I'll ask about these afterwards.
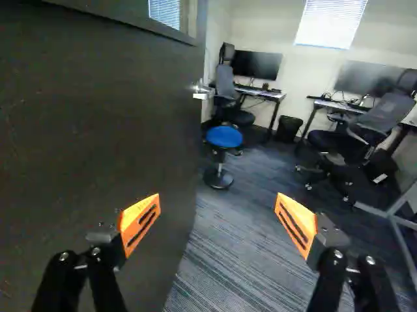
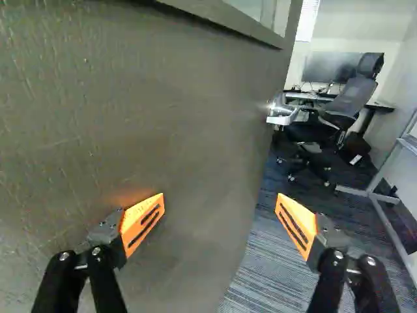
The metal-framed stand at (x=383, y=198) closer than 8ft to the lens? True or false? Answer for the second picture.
true
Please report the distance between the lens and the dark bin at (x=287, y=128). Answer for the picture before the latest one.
The range from the camera to the dark bin at (x=287, y=128) is 8.5ft.
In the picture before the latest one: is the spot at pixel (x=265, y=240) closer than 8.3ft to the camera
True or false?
true
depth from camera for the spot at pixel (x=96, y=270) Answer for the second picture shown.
From the lens, the spot at pixel (x=96, y=270) is about 0.3ft away.
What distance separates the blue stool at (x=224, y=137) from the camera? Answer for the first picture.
The range from the camera to the blue stool at (x=224, y=137) is 4.3ft.
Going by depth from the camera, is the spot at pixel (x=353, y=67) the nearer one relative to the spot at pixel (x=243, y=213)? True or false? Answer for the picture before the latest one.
false
